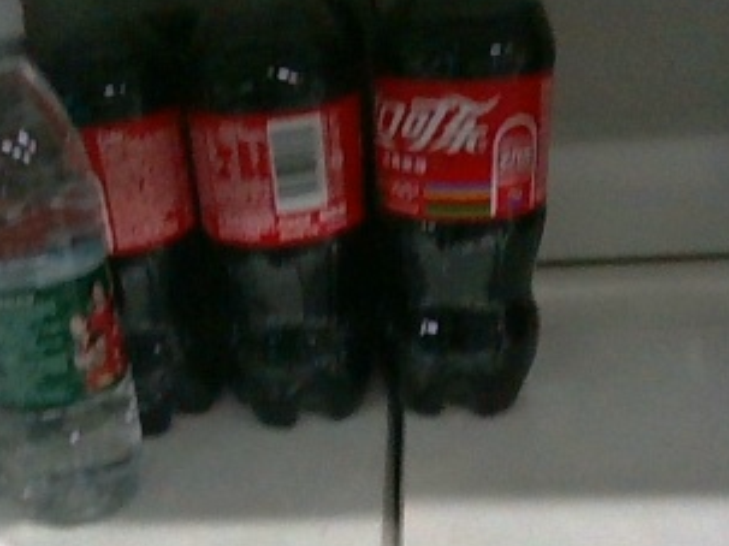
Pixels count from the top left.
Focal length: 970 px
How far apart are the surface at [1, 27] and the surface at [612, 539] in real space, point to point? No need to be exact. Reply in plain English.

The segment joining the surface at [1, 27] and the surface at [612, 539] has a length of 30 centimetres.

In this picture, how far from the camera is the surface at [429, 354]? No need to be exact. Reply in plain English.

The surface at [429, 354] has a depth from the camera of 45 centimetres.

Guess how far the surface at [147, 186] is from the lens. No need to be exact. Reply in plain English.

From the viewpoint of this photo, the surface at [147, 186] is 43 centimetres away.

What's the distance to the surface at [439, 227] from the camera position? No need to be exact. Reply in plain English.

The z-distance from the camera to the surface at [439, 227] is 43 centimetres.

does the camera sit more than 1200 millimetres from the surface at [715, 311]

nope

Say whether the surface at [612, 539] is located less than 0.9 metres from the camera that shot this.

yep

